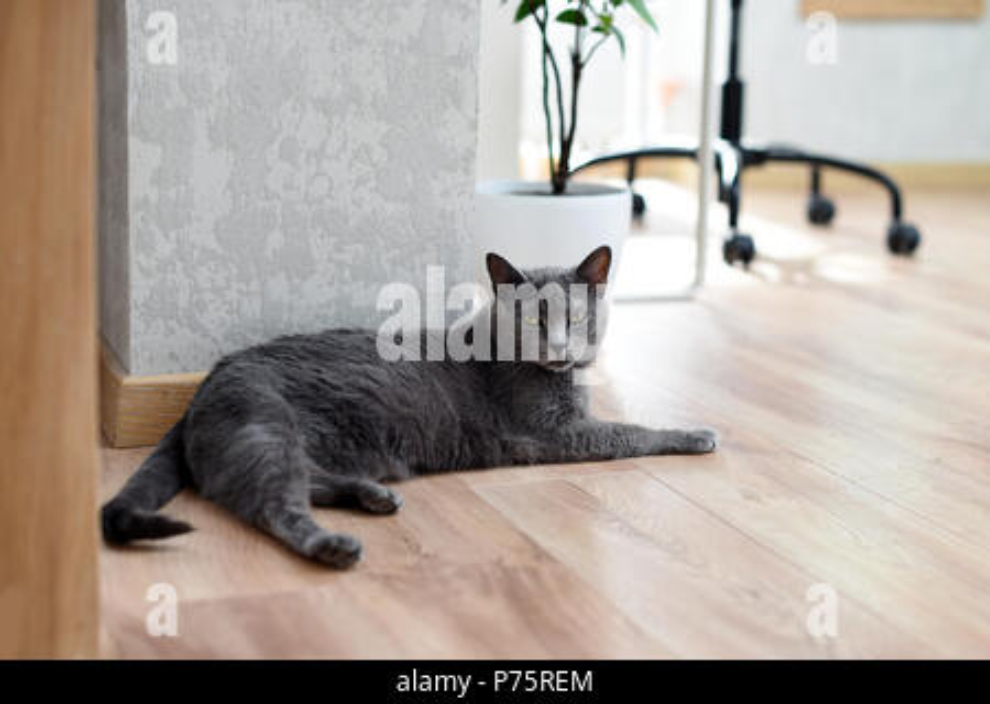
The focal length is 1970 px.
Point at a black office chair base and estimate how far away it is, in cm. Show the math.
Pixel: (762, 157)
Edge pixels: (581, 166), (916, 227)
Apparent size = √((916 - 581)² + (227 - 166)²) = 341 px
True size ≈ 56.0 cm
Distance = focal length × true size / apparent size = 1970 × 56.0 / 341 = 323.5 cm
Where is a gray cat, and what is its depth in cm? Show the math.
Pixel: (388, 419)
Edge pixels: (102, 511), (709, 432)
Apparent size = √((709 - 102)² + (511 - 432)²) = 612 px
True size ≈ 63.3 cm
Distance = focal length × true size / apparent size = 1970 × 63.3 / 612 = 203.8 cm
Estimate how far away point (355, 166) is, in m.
2.205
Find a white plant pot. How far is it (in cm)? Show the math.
Pixel: (548, 223)
Edge pixels: (476, 227), (630, 218)
Apparent size = √((630 - 476)² + (227 - 218)²) = 154 px
True size ≈ 18.9 cm
Distance = focal length × true size / apparent size = 1970 × 18.9 / 154 = 241.8 cm
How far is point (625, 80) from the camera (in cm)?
418.8
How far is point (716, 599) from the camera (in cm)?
179.8
